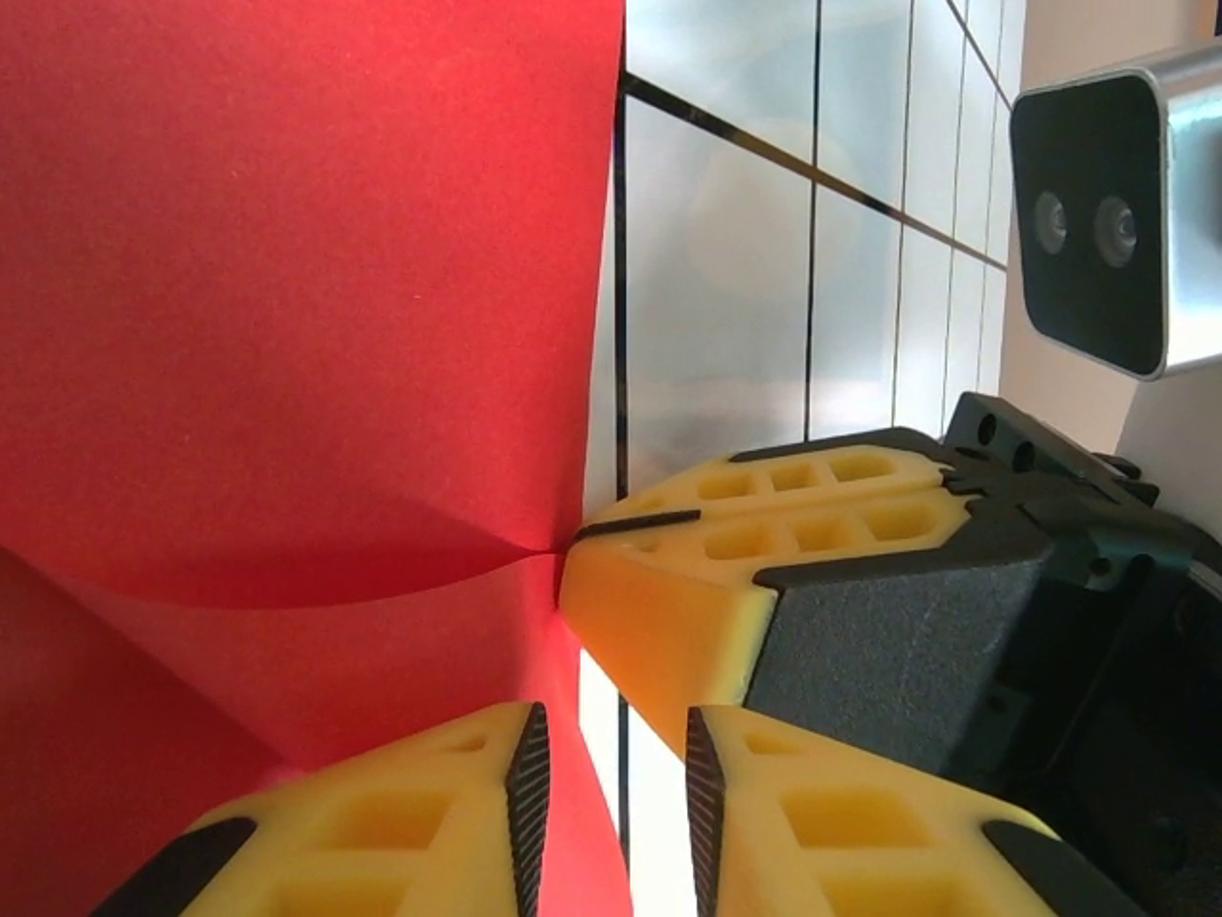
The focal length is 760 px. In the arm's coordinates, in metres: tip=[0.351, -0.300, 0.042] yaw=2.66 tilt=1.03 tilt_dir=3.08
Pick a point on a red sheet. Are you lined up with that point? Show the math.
Red sheet: pixel (298, 228)
Spot straight below the gripper: (439, 683)
Gap right in the image ≈ -0.021 m
Gap up in the image ≈ 0.062 m
Image right, in the arm's axes = (cos(yaw), sin(yaw)) = (cos(2.66), sin(2.66)) = (-0.886, 0.463)
Image up, in the arm's axes = (-sin(yaw), cos(yaw)) = (-0.463, -0.886)
Move = gap right × image right + gap up × image up = -0.021 × (-0.886, 0.463) + 0.062 × (-0.463, -0.886) = (-0.010, -0.065) m
New position = tip + move = (0.351, -0.300) + (-0.010, -0.065) = (0.341, -0.365) m
Length of the move = √((-0.010)² + (-0.065)²) = 0.066 m
Lined up (within 0.02 m)? 0.066 ≥ 0.02, so no
